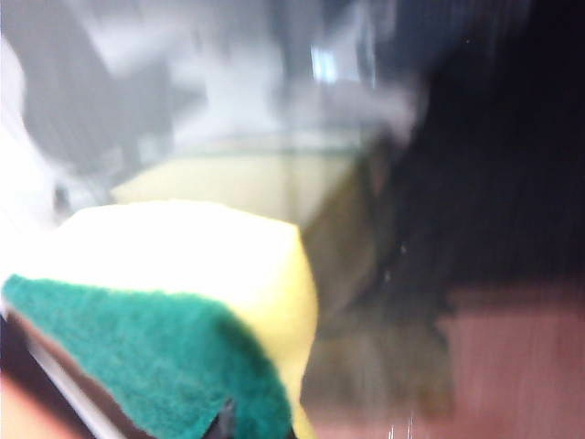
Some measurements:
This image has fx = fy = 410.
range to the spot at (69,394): 42.8cm
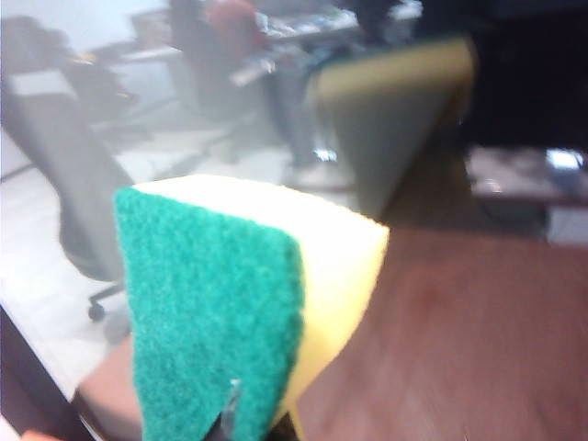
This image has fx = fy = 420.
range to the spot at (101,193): 62.1cm
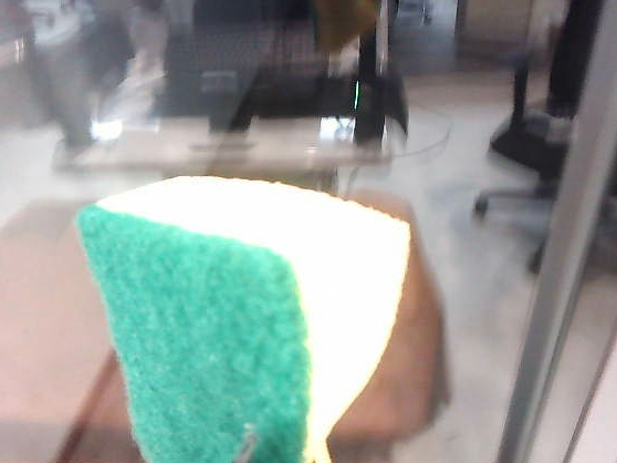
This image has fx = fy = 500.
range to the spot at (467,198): 204.9cm
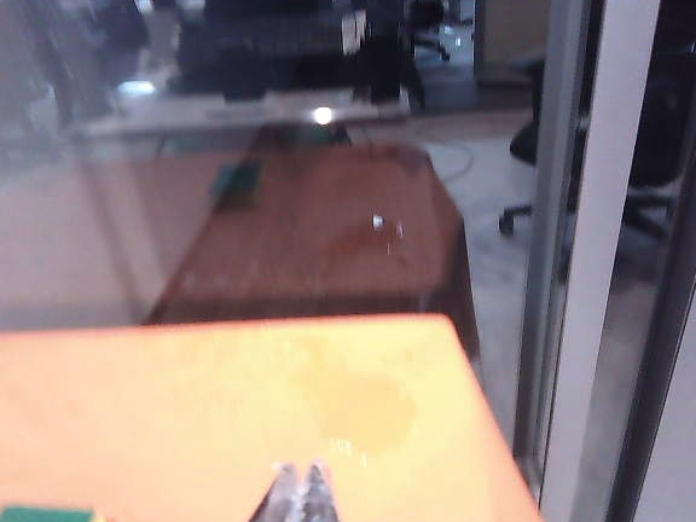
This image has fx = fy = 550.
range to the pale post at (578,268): 47.0cm
